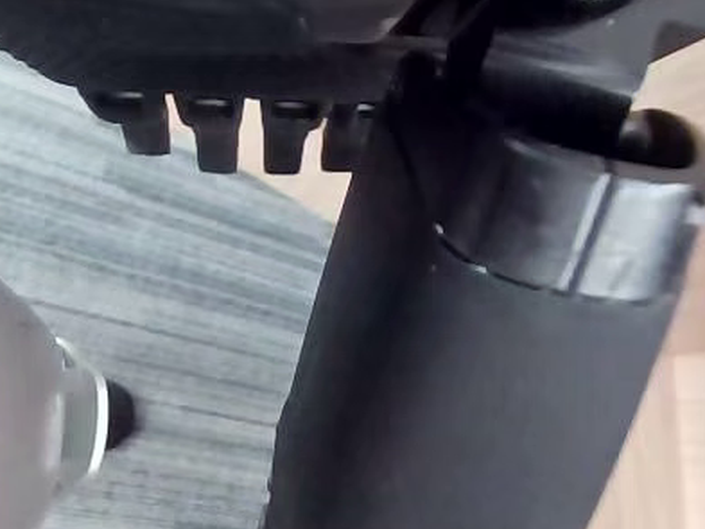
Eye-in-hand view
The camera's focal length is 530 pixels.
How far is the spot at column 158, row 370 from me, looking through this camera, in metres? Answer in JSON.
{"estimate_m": 0.491}
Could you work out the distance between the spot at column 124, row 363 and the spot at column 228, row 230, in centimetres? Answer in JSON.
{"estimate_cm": 16.9}
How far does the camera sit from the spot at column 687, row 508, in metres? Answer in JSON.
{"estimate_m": 0.638}
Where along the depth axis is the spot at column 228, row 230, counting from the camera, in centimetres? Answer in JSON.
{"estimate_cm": 56.0}
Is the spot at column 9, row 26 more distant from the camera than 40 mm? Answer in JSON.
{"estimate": true}
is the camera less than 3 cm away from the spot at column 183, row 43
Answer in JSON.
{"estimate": false}
